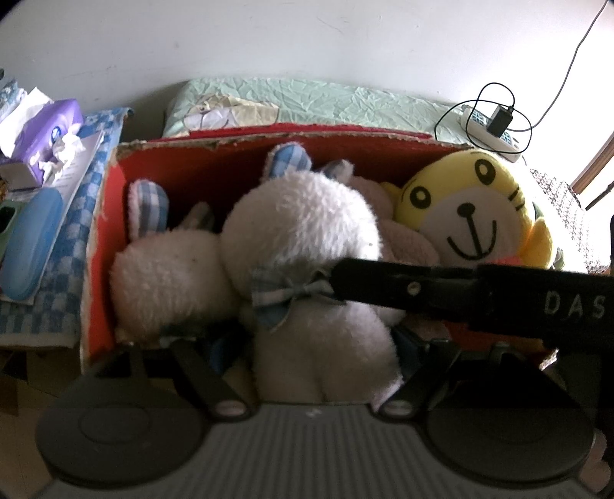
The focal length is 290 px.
Query: Is the spot at pixel (345, 412) at less than 1 inch from the camera? (yes/no)
Result: no
Query: Which lies at the greater depth: the yellow tiger at (468, 215) or the spot at pixel (244, 45)?
Result: the spot at pixel (244, 45)
Query: How far does the camera sit from the red cardboard box at (200, 169) (inches)?
Result: approx. 6.6 inches
Query: Judging by depth only, is the green bed cover at (307, 104) nearer to the viewer than the blue checked bow at (272, 297)? (yes/no)
Result: no
Query: Need to know if the spot at pixel (203, 75) is further from the camera than the spot at pixel (375, 336). (yes/no)
Result: yes
Query: Distance of the blue checked bow at (272, 297) relative to the spot at pixel (85, 193) (inches)?
Result: approx. 13.1 inches
Query: how far between the yellow tiger at (468, 215) and the spot at pixel (345, 412)
Use inches.
Result: approx. 6.1 inches
